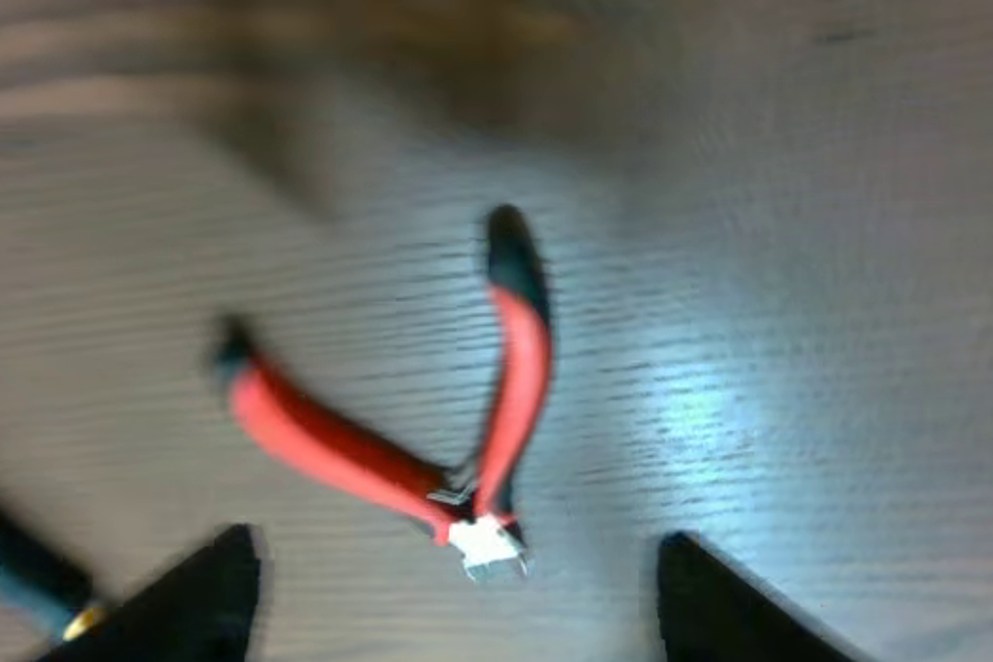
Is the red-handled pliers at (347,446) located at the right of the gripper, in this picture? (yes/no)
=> No
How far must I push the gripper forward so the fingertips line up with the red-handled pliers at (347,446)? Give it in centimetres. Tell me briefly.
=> 6.3 centimeters or so.
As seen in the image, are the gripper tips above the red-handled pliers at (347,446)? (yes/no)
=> No.
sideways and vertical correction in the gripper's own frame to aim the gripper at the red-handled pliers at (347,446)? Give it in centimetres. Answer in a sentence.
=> Move the gripper 2.9 centimeters to the left and 2.4 centimeters down.
